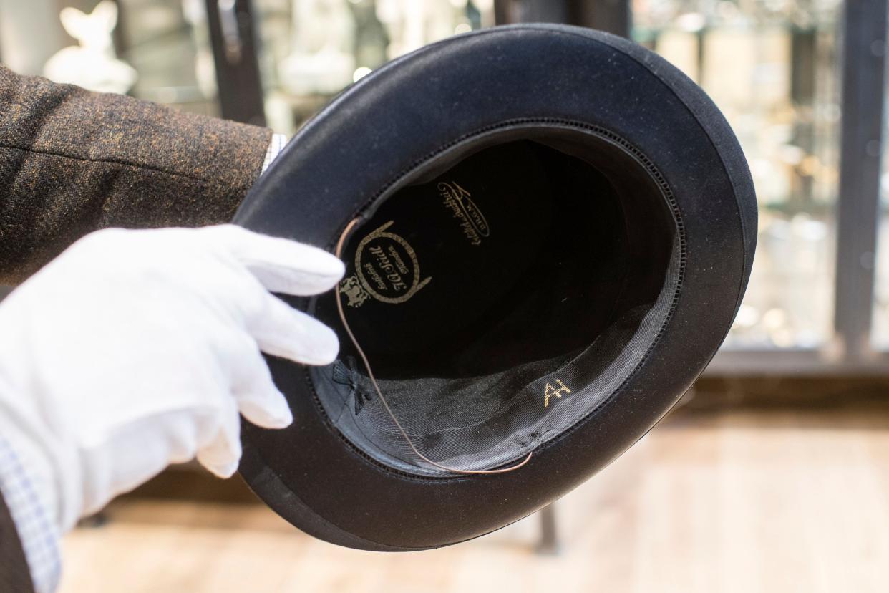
[request] Please identify which of the small black bow and the hat brim is nearest the camera.
A. the small black bow
B. the hat brim
[reply] B
[request] Does the hat brim have a width larger than 0.2m?
A. No
B. Yes
[reply] B
